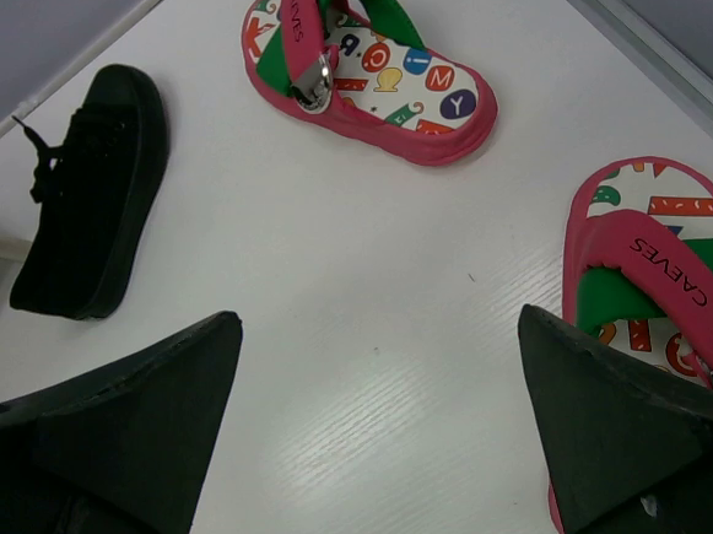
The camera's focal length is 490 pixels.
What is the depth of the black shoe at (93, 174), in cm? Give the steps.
Physical size ≈ 24.1 cm
Opposite edges: (82, 319), (102, 69)
Apparent size = √((102 - 82)² + (319 - 69)²) = 251 px
Depth = focal length × physical size / apparent size = 490 × 24.1 / 251 = 47.0 cm
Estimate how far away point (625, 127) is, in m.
0.356
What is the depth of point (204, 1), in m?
0.513
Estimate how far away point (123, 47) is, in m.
0.533
